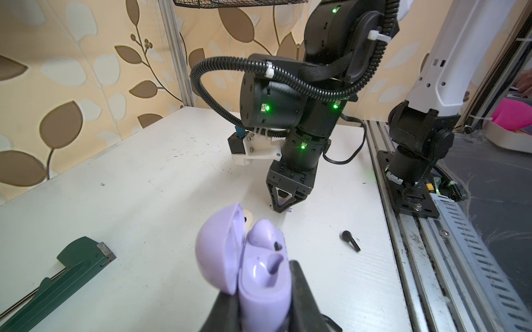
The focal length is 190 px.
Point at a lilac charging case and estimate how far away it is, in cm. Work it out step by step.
Position in the image: (241, 263)
Edges: (221, 291), (285, 245)
Size in pixels = sqrt((285 - 221)^2 + (291 - 245)^2) = 79 px
Physical size: about 3.3 cm
Distance = focal length * physical size / size in pixels = 190 * 3.3 / 79 = 7.9 cm
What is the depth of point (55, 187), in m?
0.39
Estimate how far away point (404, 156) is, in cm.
34.7
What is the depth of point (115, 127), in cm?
55.7
